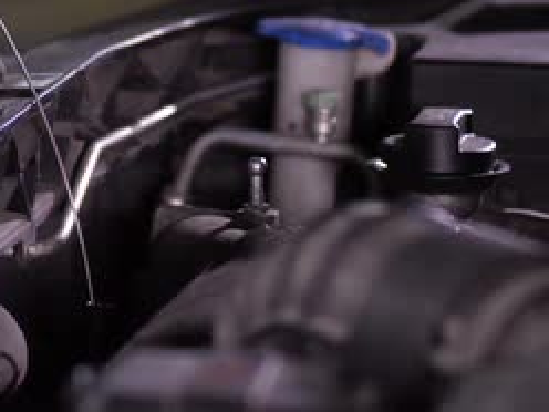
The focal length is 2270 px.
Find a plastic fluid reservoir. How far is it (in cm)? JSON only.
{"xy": [317, 100], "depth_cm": 134.5}
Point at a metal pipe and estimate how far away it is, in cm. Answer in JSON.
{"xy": [136, 134], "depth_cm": 132.0}
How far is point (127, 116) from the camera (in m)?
1.341
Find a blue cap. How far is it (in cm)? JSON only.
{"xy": [324, 34], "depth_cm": 137.4}
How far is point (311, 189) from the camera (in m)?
1.345
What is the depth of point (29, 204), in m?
1.181
